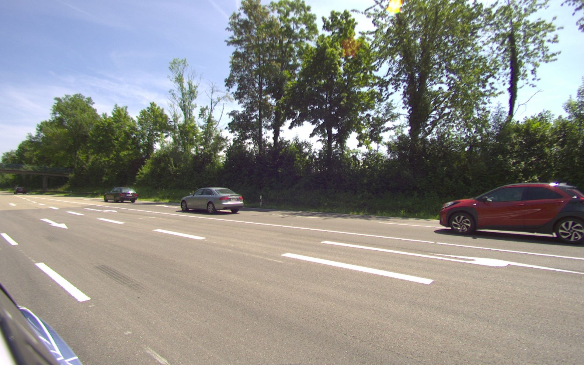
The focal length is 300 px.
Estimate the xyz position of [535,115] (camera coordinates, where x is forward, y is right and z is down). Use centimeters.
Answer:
(1793, 1464, -379)

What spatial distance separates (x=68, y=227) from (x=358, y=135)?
64.9ft

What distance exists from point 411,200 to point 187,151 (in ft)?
100

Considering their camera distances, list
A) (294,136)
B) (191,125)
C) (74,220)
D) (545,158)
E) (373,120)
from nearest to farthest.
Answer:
1. (74,220)
2. (545,158)
3. (373,120)
4. (294,136)
5. (191,125)

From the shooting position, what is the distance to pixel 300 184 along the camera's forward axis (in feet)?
87.9

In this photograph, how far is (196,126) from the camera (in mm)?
38831

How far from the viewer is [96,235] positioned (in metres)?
9.66

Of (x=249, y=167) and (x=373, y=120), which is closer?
(x=373, y=120)

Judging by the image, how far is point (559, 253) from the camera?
6.35 metres

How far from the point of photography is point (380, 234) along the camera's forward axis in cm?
911

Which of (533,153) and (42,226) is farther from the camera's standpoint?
(533,153)

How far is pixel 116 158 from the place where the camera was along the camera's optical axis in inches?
2077

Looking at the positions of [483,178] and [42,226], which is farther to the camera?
[483,178]

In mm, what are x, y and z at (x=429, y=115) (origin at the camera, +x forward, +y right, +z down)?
(21081, 9871, -4430)

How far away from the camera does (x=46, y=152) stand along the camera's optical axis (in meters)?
71.6

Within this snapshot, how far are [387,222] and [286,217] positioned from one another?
5015 mm

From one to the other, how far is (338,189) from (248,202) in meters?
9.91

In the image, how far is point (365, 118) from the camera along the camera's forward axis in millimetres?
23709

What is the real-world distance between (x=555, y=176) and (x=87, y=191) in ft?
232

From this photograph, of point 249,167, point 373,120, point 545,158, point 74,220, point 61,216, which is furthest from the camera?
point 249,167

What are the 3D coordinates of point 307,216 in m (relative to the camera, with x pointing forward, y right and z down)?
(16.71, 1.10, 1.85)

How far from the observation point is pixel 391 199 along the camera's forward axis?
2007 centimetres

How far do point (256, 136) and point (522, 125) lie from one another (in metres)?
21.5
